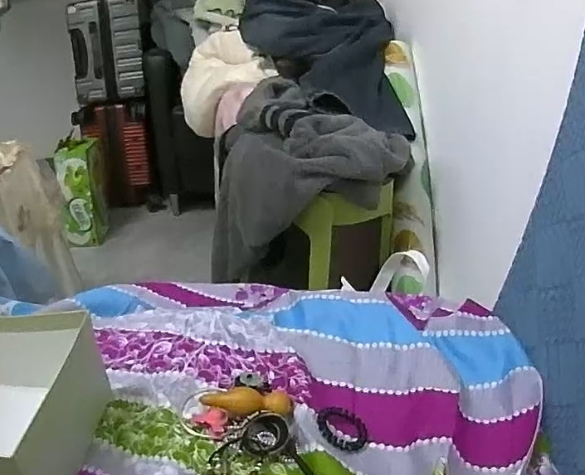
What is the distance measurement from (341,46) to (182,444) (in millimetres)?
1047

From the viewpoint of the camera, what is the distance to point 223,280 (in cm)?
118.7

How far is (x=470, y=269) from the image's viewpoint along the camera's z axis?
88.1 cm

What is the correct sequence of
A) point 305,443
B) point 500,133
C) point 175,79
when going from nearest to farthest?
1. point 305,443
2. point 500,133
3. point 175,79

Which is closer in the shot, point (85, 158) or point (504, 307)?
point (504, 307)

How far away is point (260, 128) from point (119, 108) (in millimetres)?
969

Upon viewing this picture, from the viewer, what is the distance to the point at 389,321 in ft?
1.88

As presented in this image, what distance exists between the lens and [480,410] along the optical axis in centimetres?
48.4

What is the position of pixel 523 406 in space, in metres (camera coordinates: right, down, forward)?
(0.243, 0.158, 0.468)

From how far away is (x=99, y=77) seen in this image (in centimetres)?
169.7

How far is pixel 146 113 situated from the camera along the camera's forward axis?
1781 millimetres

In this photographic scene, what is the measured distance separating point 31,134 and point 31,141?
0.04 meters

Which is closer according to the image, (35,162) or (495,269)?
(495,269)

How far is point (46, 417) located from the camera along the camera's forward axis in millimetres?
340

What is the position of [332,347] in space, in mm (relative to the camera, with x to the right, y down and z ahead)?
(45, 121, 557)

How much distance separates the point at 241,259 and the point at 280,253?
0.09 m

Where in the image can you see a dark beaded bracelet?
[343,429]

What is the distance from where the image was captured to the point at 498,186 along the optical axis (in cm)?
76.2
